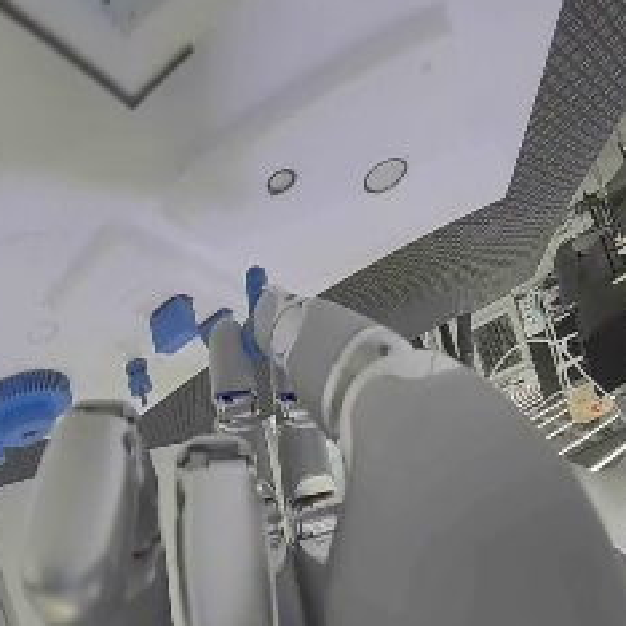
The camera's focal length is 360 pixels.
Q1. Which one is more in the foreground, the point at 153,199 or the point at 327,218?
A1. the point at 153,199

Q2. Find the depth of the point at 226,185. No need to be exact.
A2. 6 inches

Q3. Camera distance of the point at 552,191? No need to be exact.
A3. 10 inches

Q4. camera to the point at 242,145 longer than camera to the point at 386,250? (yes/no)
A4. no

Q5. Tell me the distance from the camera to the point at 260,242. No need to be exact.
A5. 7 inches

